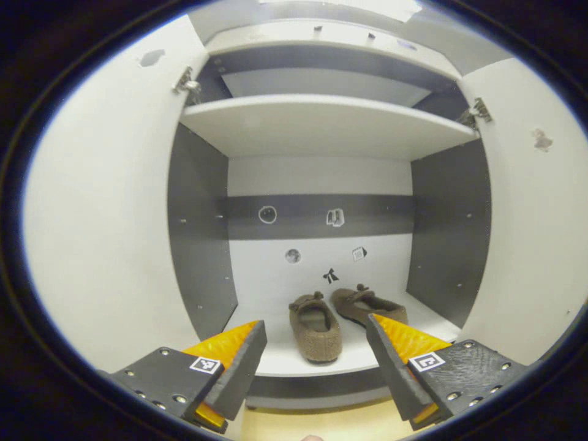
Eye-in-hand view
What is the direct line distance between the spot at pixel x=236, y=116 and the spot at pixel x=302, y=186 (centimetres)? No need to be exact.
27 cm.
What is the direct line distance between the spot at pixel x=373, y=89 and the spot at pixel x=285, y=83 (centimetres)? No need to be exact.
23 cm.
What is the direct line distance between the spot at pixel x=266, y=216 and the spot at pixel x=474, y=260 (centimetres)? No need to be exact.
49 cm.
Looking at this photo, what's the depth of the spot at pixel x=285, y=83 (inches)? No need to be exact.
14 in.
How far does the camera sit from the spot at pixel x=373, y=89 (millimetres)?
374 mm.
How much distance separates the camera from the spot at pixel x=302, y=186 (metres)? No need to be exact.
0.48 m.
